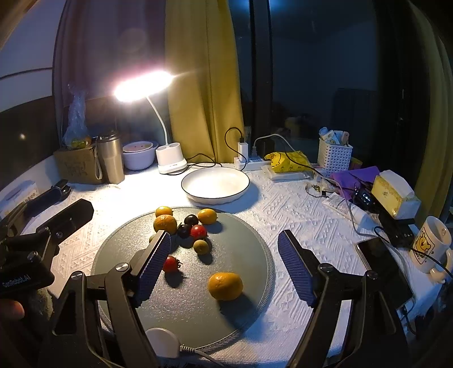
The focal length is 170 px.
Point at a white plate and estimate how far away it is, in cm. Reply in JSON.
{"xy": [211, 185], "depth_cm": 47.8}
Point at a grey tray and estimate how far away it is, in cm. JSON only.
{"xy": [180, 306], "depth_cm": 18.7}
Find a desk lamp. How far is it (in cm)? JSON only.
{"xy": [136, 88], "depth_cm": 38.0}
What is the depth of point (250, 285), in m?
0.22
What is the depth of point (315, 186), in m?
0.45
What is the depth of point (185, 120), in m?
0.57
